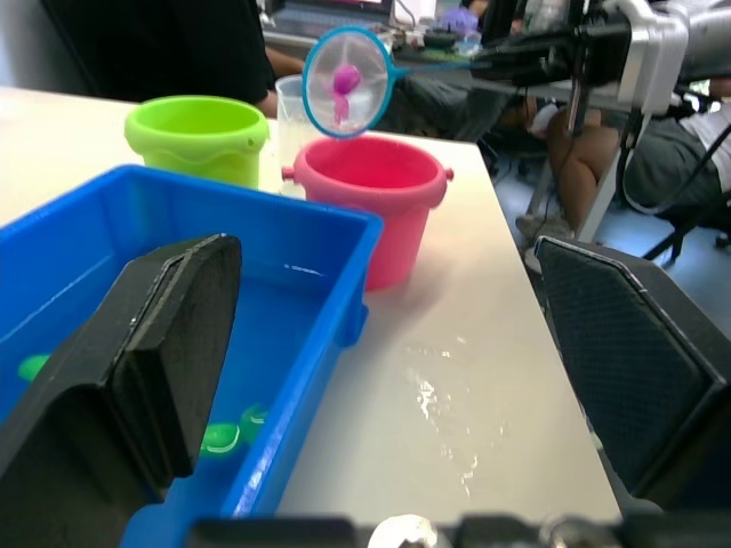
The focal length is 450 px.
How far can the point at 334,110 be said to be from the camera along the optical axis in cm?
35.2

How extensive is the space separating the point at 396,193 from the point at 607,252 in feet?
0.72

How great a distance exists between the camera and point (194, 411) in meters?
0.07

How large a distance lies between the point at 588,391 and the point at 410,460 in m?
0.17

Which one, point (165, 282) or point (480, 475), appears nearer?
point (165, 282)

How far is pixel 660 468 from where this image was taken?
6.4 cm

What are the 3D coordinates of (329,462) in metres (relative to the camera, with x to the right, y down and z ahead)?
(-0.016, 0.094, 0.221)

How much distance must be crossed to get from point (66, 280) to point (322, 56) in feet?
0.76

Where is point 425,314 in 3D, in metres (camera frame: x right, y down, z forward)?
(0.047, 0.030, 0.330)

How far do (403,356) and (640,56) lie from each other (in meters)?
0.23

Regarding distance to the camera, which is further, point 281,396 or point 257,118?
point 257,118

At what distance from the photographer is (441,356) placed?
295mm

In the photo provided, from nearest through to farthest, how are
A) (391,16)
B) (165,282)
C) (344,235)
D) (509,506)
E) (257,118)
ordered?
(165,282)
(509,506)
(344,235)
(257,118)
(391,16)

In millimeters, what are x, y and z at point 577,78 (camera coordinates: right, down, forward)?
(144, -130, 295)

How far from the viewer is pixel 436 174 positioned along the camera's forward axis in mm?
323

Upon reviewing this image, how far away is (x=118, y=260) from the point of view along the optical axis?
1.039 feet

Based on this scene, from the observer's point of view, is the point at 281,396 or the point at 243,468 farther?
the point at 281,396

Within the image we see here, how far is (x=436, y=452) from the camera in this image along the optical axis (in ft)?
0.77

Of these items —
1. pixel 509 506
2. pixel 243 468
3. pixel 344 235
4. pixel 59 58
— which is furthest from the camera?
pixel 59 58

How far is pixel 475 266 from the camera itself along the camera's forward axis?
389mm

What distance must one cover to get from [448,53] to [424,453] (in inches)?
43.56

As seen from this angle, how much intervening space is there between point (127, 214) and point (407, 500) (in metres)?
0.26

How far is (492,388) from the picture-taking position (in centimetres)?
27.5
